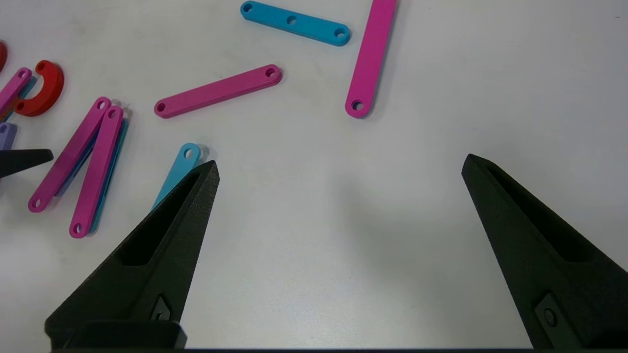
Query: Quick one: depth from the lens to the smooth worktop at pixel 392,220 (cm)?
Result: 23.4
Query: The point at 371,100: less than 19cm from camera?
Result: no
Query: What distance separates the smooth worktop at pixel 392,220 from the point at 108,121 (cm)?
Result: 28.1
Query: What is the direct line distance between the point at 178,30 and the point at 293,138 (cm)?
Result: 18.7
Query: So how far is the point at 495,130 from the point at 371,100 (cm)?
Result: 9.4
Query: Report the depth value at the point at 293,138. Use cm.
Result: 27.1
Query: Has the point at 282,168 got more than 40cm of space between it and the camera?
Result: no
